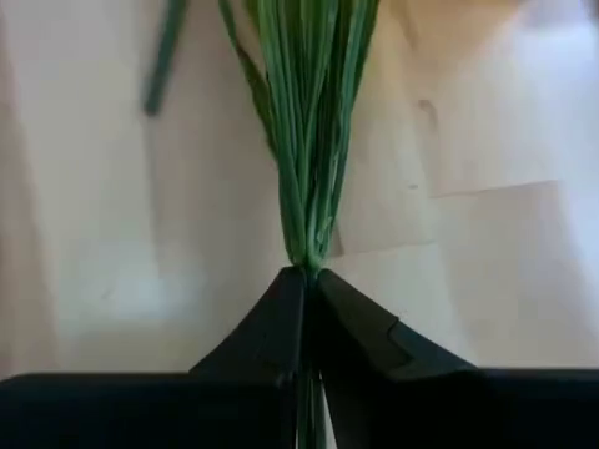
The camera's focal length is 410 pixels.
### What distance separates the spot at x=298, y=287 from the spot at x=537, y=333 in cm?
8.4 cm

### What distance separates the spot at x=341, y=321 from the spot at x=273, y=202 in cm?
6.0 cm

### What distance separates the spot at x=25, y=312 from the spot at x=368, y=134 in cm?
12.0 cm

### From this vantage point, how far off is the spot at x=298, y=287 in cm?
9.2 cm

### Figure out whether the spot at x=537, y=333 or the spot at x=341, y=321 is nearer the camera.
the spot at x=341, y=321

